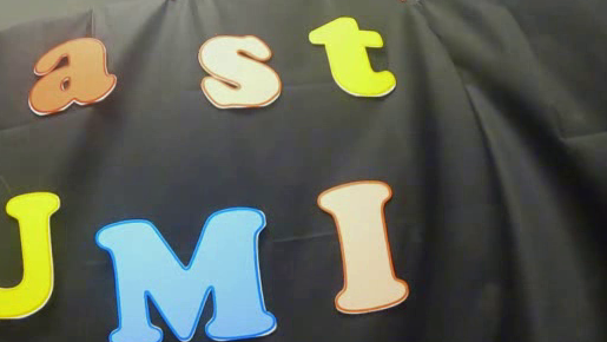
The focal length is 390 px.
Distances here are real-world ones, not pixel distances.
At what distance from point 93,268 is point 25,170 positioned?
0.30 metres

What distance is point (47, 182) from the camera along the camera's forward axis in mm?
666

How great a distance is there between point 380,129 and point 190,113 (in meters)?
0.47

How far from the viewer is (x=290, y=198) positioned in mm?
809

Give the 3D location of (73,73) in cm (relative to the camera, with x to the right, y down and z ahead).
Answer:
(-53.9, -30.6, 79.9)

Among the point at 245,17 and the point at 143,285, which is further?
the point at 245,17

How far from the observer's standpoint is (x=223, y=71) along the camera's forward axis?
918 mm

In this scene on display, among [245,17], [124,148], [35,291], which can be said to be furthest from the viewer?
[245,17]

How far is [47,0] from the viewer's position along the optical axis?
5.493 ft

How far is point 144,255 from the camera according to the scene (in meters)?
0.67

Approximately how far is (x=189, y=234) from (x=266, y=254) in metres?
0.16

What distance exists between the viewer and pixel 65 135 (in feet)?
2.37

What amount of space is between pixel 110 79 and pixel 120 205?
0.37 meters

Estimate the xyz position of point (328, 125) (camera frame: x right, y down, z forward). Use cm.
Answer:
(6.5, -12.4, 91.8)

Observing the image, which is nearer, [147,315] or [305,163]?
[147,315]

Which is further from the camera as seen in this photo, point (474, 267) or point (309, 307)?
point (474, 267)

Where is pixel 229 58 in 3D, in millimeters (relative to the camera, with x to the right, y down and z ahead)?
(-169, -336, 943)

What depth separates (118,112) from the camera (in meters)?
0.78

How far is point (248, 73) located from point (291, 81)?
0.364 ft

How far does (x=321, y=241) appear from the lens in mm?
788

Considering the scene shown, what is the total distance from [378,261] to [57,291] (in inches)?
27.02

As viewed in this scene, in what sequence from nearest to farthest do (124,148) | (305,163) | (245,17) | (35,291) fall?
(35,291), (124,148), (305,163), (245,17)

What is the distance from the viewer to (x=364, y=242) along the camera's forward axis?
0.81 metres
